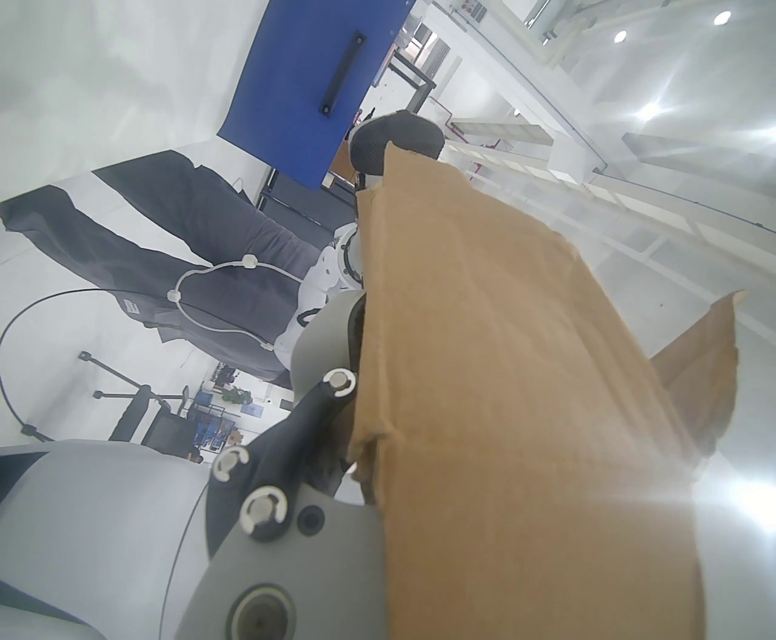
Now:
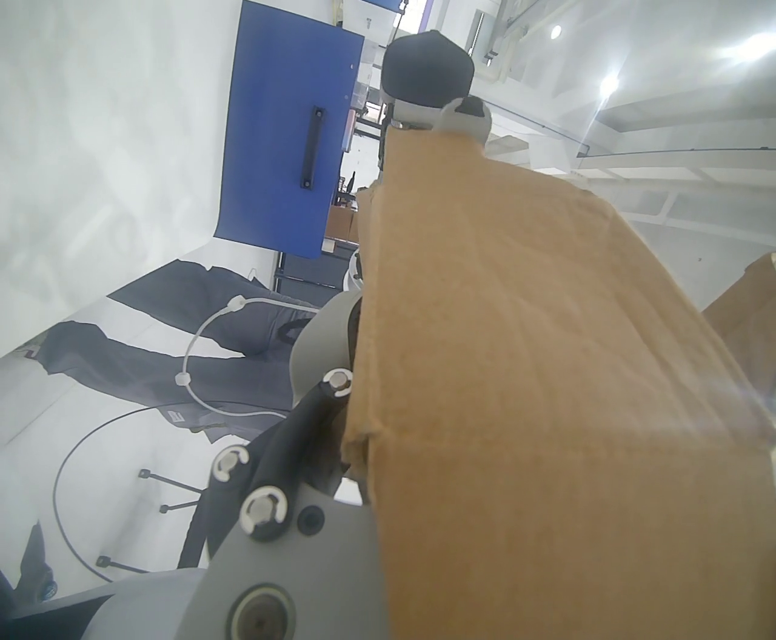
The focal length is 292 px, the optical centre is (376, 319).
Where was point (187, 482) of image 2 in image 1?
[127, 374]
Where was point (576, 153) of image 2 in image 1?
[593, 167]
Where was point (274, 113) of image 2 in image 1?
[313, 25]
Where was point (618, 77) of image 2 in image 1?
[658, 108]
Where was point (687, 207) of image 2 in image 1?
[669, 254]
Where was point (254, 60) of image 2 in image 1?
out of view
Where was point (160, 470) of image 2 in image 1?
[101, 357]
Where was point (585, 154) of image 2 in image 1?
[601, 171]
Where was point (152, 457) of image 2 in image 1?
[96, 341]
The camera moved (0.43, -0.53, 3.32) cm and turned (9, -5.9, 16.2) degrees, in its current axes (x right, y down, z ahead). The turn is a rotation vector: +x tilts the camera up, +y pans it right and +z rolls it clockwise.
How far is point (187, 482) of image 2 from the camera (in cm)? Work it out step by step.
Match in image 1: (127, 374)
Lens distortion: too large to triangulate
Estimated depth ≈ 233.2 cm
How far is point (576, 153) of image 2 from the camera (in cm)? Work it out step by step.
Match in image 1: (593, 167)
Lens distortion: too large to triangulate
Estimated depth ≈ 565.7 cm
